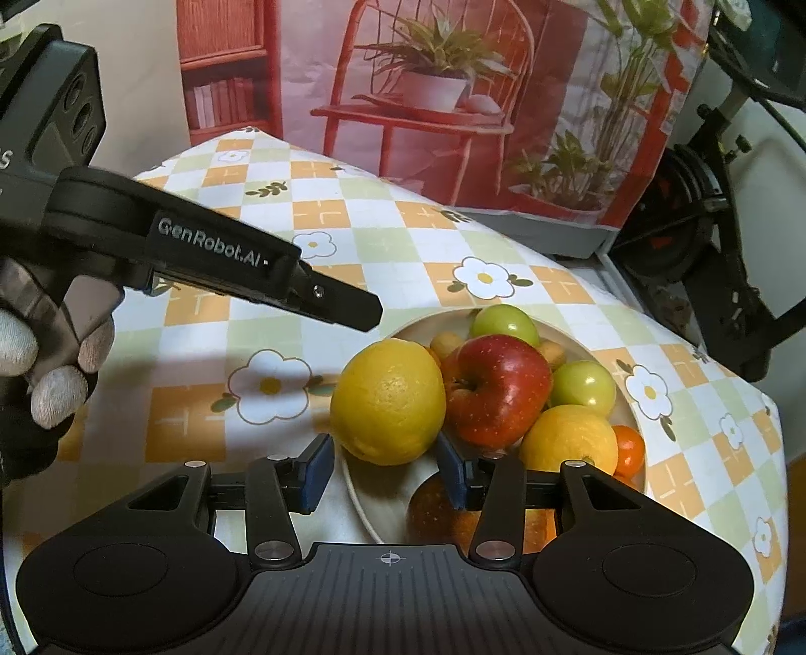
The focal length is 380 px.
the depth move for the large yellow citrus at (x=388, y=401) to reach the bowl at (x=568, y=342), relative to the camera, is farther
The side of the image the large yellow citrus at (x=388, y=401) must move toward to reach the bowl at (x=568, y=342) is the right.
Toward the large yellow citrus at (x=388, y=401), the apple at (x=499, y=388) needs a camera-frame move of 5.3 cm to the left, 0.3 cm down and 1.7 cm back.
